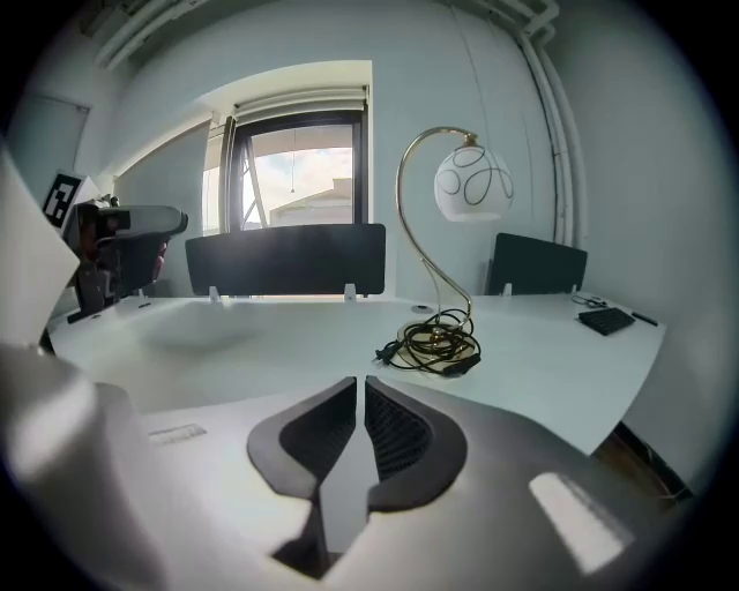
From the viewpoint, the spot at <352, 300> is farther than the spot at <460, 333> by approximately 285 millimeters.
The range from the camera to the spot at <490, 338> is 335 millimeters.
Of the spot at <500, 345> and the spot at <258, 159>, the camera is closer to the spot at <500, 345>.
